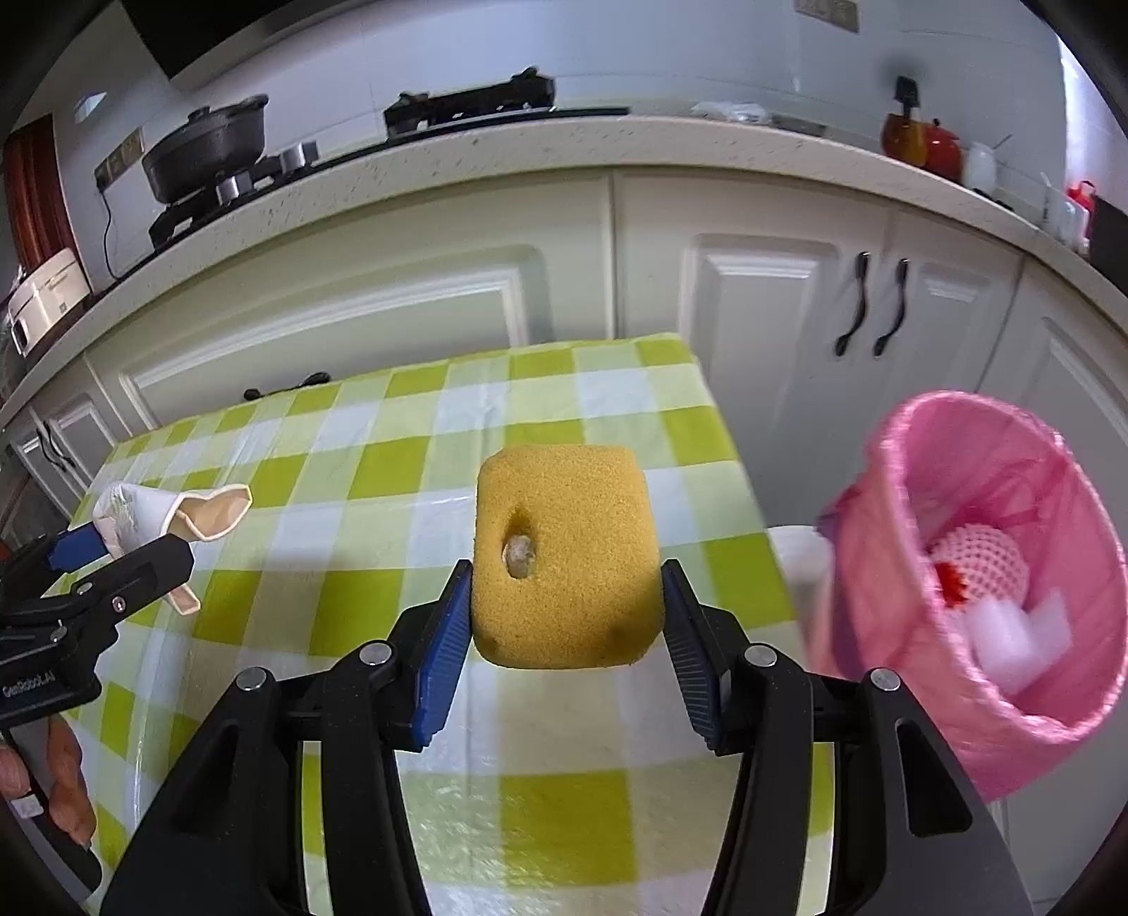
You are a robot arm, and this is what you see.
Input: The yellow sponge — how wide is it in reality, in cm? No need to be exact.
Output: 5 cm
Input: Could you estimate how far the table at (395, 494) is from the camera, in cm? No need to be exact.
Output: 28 cm
